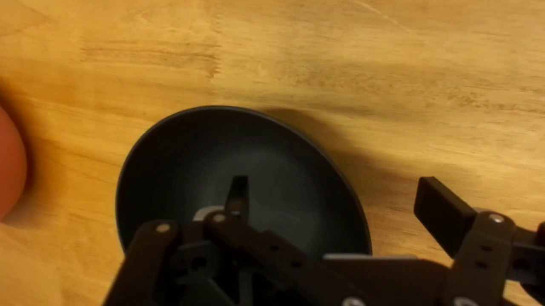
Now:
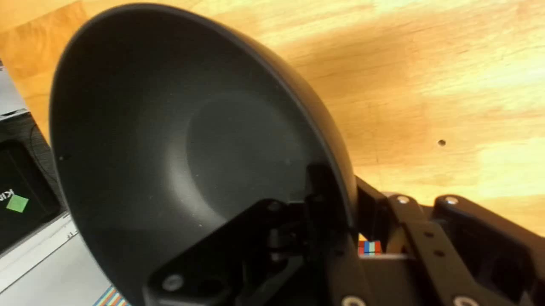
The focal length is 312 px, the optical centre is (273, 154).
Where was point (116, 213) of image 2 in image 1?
out of view
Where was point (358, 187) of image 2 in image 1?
on the gripper
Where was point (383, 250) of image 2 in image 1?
on the gripper
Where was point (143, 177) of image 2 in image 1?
out of view
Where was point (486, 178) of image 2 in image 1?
out of view
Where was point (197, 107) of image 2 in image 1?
out of view
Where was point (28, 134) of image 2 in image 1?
out of view
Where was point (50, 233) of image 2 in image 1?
out of view
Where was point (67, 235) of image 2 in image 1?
out of view
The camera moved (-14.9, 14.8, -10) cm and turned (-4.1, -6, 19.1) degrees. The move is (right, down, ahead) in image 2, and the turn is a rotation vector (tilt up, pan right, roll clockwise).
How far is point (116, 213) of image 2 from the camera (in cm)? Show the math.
In image 1: out of view, so can't triangulate
Estimated depth ≈ 21.6 cm
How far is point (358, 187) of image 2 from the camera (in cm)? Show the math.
In image 1: it moves with the camera, so can't triangulate
Estimated depth ≈ 14.1 cm
